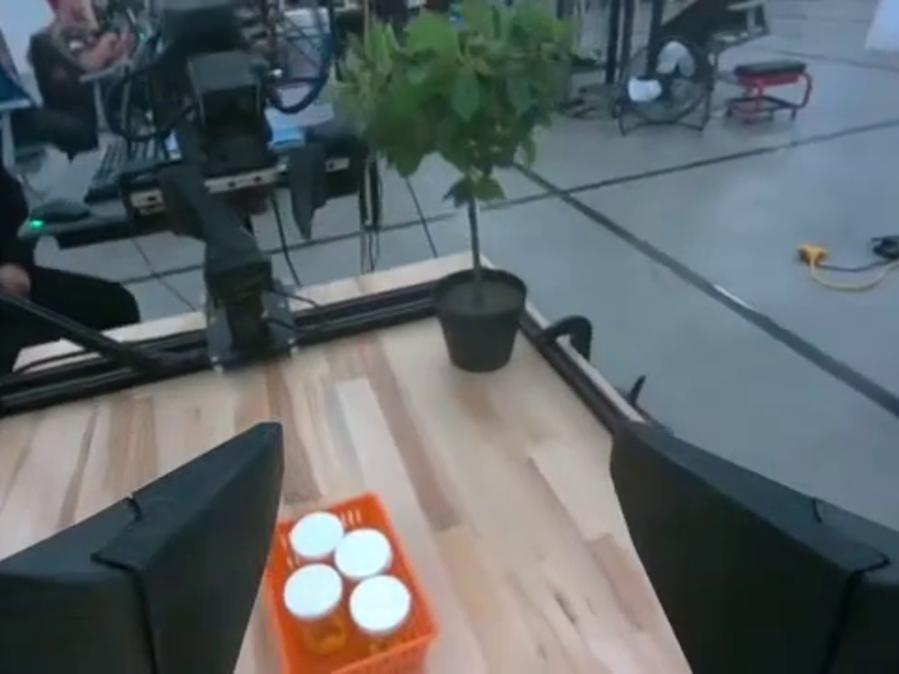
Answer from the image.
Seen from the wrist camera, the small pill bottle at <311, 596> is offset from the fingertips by 7.1 centimeters left.
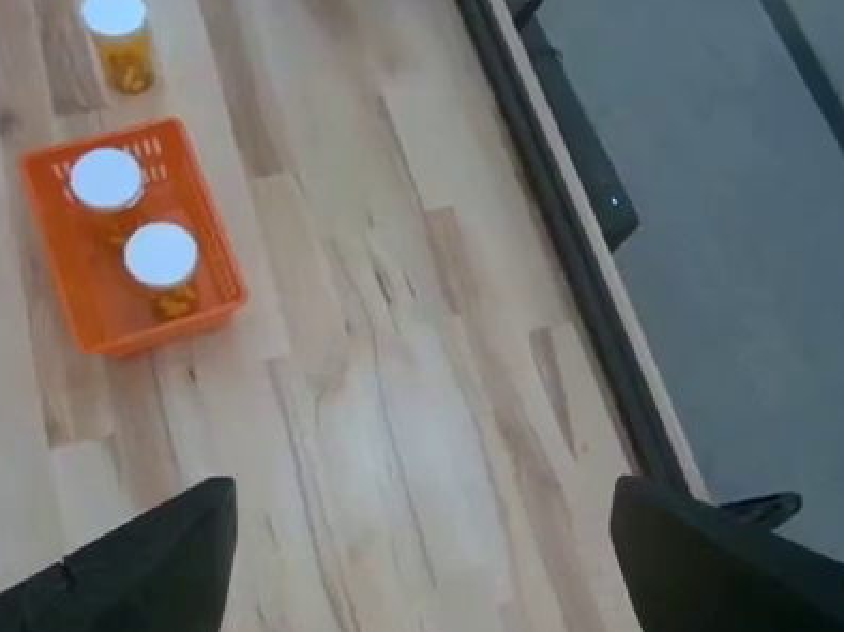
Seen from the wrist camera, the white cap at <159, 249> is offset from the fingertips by 13.8 centimeters left.
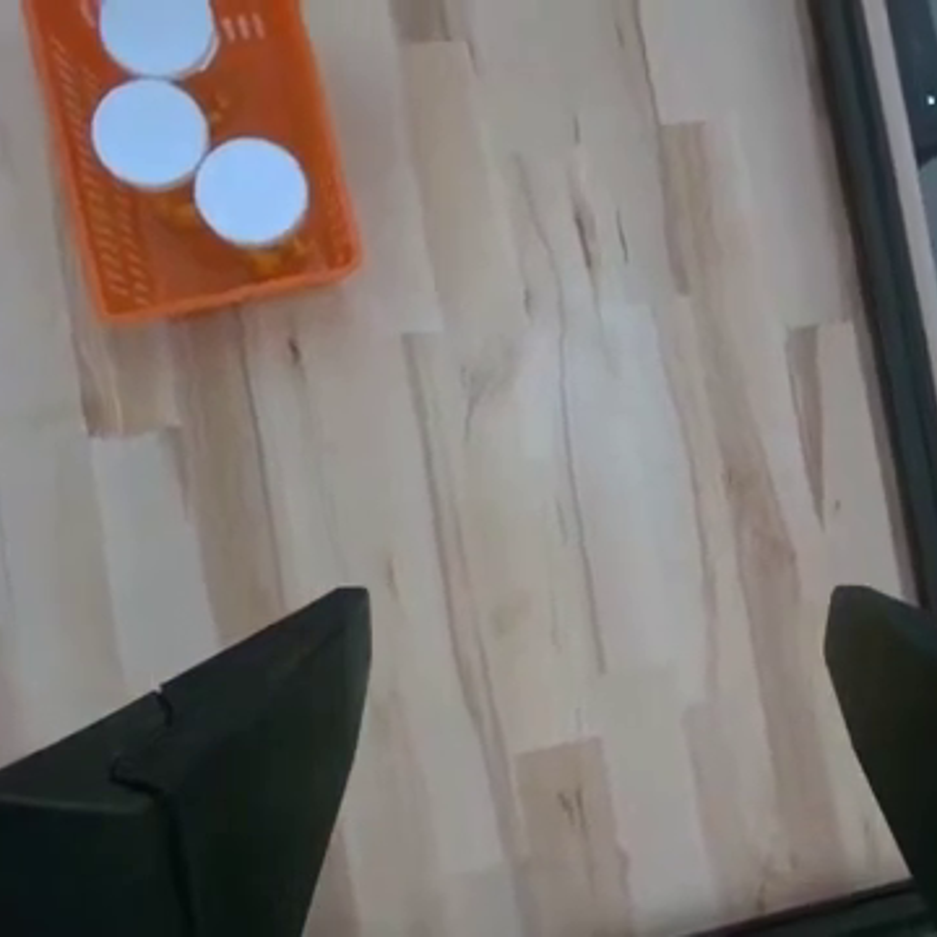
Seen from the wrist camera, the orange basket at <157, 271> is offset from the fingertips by 18.5 centimeters left.
